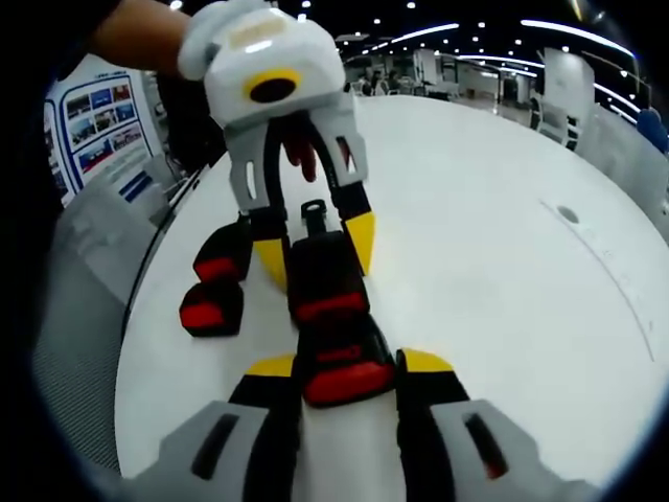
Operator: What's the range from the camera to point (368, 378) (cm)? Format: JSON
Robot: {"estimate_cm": 9.6}
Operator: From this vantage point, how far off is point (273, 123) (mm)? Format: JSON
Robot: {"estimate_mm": 125}
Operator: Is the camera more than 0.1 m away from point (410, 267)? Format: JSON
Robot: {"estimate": true}
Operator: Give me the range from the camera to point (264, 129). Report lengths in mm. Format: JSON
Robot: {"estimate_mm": 122}
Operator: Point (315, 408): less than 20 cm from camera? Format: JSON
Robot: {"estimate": true}
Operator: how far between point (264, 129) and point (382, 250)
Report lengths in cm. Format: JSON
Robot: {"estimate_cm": 13.4}
